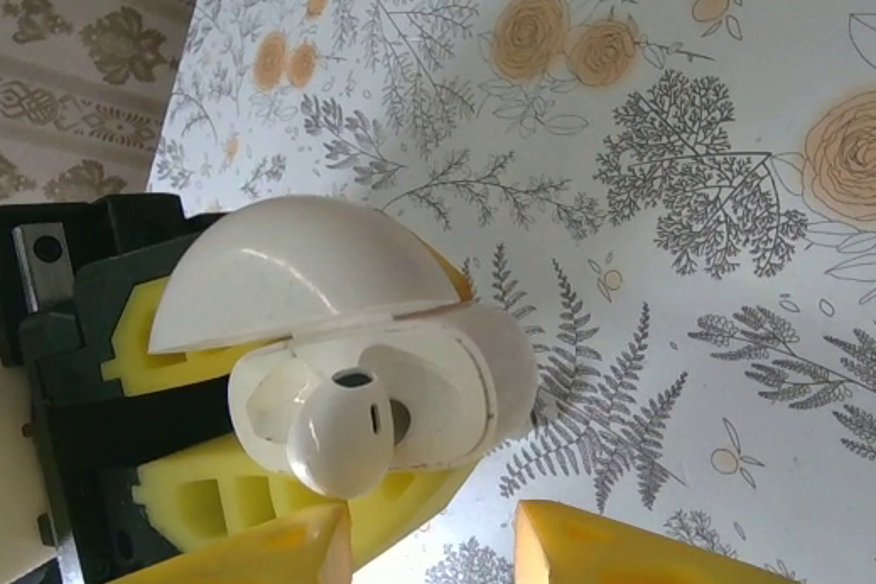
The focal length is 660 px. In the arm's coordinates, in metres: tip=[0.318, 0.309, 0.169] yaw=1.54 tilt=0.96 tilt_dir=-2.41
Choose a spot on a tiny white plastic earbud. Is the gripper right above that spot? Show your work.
Tiny white plastic earbud: at (340, 448)
Going straight down, the gripper lands at: (784, 463)
Offset right in the image ≈ 0.004 m
Offset up in the image ≈ 0.013 m
Image right, in the arm's axes = (cos(yaw), sin(yaw)) = (cos(1.54), sin(1.54)) = (0.031, 1.000)
Image up, in the arm's axes = (-sin(yaw), cos(yaw)) = (-1.000, 0.031)
Move = offset right · image right + offset up · image up = 0.004 · (0.031, 1.000) + 0.013 · (-1.000, 0.031) = (-0.013, 0.004) m
Target = tip + move = (0.318, 0.309) + (-0.013, 0.004) = (0.305, 0.313) m
Length of the move = √((-0.013)² + 0.004²) = 0.014 m
Lined up (within 0.02 m)? 0.014 < 0.02, so yes
